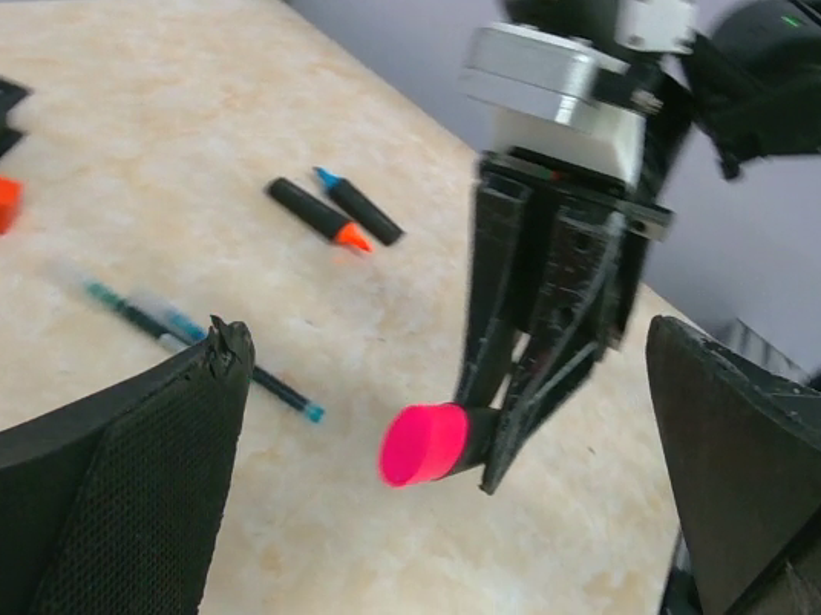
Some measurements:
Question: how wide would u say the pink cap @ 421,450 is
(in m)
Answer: About 0.023 metres

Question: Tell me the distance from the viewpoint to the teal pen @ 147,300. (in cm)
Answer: About 41.7 centimetres

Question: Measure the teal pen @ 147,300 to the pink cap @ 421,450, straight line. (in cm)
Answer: About 28.6 centimetres

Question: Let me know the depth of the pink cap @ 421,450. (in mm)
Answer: About 200 millimetres

